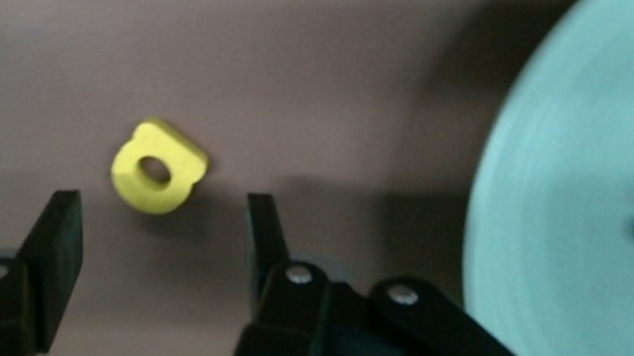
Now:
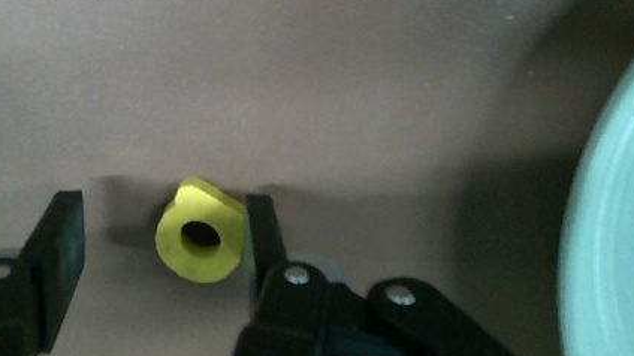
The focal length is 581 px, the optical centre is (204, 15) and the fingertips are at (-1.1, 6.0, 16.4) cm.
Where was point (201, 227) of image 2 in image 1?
[155, 162]
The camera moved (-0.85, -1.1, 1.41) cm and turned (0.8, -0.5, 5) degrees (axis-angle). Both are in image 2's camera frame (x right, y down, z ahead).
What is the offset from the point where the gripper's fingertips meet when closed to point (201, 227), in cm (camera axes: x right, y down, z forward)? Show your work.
Match in image 1: (155, 162)
Lens distortion: small
Without the rotation = (155, 162) rotated by (-0.8, 0.5, -5) degrees = (173, 174)
Shift in y = 174 - 227 = -53 px
Pixels from centre = 174 - 15 = 159 px
Depth = (focal length * move down - pixels from centre * move ahead) / shift = (581 * (-1.1) - 159 * 1.41) / (-53) = (-639.1 - 224.19) / (-53) = -863.29 / (-53) = 16.3 cm
Right of the camera = (x - centre x) * depth / focal length = (201 - 204) * 16.3 / 581 = -0.1 cm
Down from the camera = (y - centre y) * depth / focal length = (227 - 15) * 16.3 / 581 = 5.9 cm
Offset = (right, down, depth) - fingertips = (-0.1, 5.9, 16.3) - (-1.1, 6.0, 16.4) = (1.0, -0.1, -0.1) cm
Would the fingertips close on that exact spot? yes
